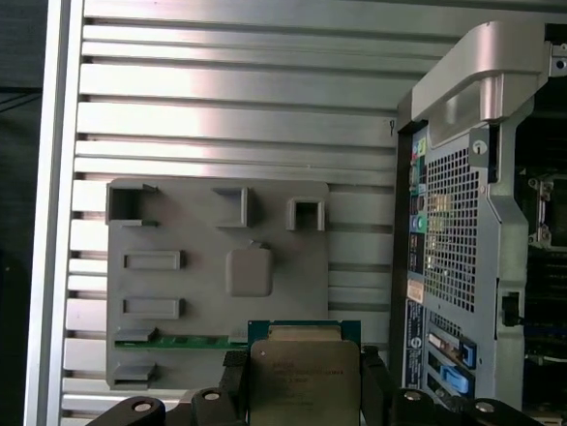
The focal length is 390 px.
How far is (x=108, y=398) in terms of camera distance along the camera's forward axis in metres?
0.379

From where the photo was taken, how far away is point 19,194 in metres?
1.227

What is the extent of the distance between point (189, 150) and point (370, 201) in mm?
191

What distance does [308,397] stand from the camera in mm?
148

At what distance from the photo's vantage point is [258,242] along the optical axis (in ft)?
1.212

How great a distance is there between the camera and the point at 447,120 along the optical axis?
301 mm

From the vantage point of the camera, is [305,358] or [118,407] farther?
[305,358]

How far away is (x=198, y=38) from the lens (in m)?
0.393

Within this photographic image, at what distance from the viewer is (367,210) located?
1.283 ft

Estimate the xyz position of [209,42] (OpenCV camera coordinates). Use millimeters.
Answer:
(-76, -176, 393)

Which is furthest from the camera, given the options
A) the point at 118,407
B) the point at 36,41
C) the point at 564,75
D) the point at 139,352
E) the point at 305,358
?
the point at 36,41

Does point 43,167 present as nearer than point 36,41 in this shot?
Yes

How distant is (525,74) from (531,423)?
0.662 feet

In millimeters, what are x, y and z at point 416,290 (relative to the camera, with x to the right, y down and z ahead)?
(120, 70, 345)

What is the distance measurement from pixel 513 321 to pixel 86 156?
39.3cm

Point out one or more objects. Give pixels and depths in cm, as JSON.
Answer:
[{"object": "cpu", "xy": [300, 398], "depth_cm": 14.8}, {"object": "grey fixture", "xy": [196, 243], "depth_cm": 37.9}, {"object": "slatted metal table", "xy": [224, 75], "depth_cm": 39.2}, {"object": "thin green memory strip", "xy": [178, 343], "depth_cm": 35.8}]

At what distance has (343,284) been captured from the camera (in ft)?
1.275

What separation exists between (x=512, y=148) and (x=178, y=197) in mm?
286
